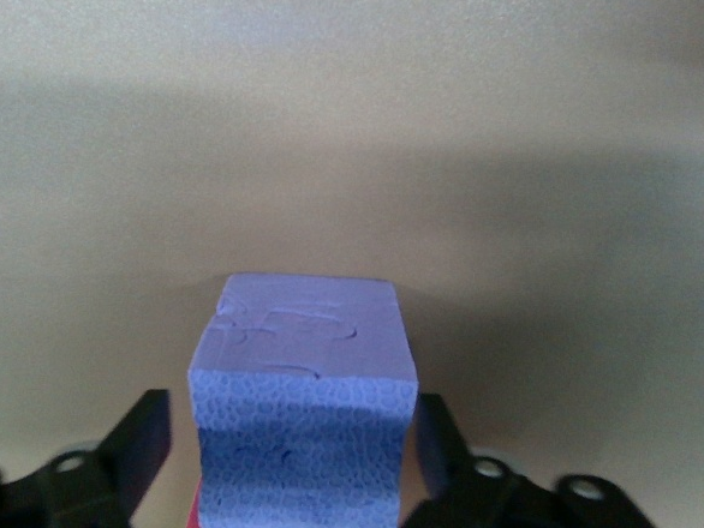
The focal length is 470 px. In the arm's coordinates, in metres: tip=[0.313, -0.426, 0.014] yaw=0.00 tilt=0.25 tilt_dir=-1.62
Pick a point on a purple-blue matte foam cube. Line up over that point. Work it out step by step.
Purple-blue matte foam cube: at (304, 384)
Going straight down, the gripper lands at: (294, 421)
Error right in the image ≈ 0.007 m
Error up in the image ≈ 0.042 m
Image right, in the arm's axes = (cos(yaw), sin(yaw)) = (cos(0.00), sin(0.00)) = (1.000, 0.000)
Image up, in the arm's axes = (-sin(yaw), cos(yaw)) = (0.000, 1.000)
Move = error right * image right + error up * image up = 0.007 * (1.000, 0.000) + 0.042 * (0.000, 1.000) = (0.007, 0.042) m
Target = tip + move = (0.313, -0.426) + (0.007, 0.042) = (0.320, -0.384) m
Length of the move = sqrt(0.007^2 + 0.042^2) = 0.043 m
Lined up to begin with (within 0.02 m)? 0.043 >= 0.02, so no
